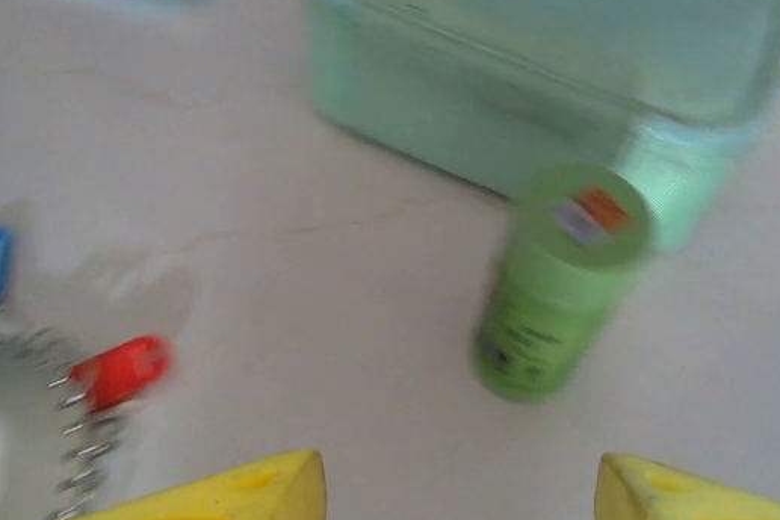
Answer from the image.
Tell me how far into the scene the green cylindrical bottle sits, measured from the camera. ~19.7 centimetres.
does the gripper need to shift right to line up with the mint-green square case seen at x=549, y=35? Yep.
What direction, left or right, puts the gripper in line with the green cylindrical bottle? Right.
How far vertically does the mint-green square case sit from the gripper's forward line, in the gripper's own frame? Up 4.4 centimetres.
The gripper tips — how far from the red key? ~20.9 centimetres.
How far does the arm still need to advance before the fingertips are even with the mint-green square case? ~23.8 centimetres.
